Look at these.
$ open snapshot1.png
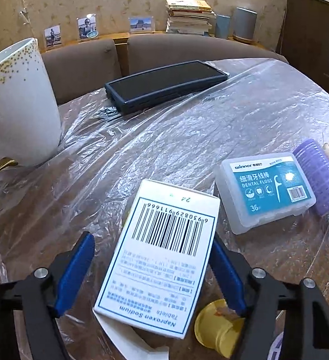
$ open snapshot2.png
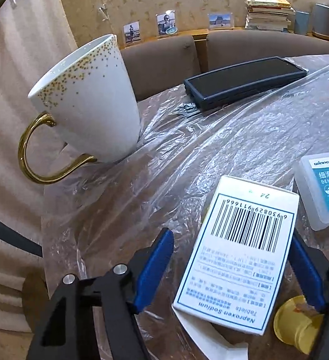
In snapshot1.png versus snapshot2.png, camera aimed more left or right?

Right

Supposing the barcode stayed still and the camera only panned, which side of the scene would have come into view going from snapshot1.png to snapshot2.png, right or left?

Left

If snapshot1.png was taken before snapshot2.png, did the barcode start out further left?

Yes

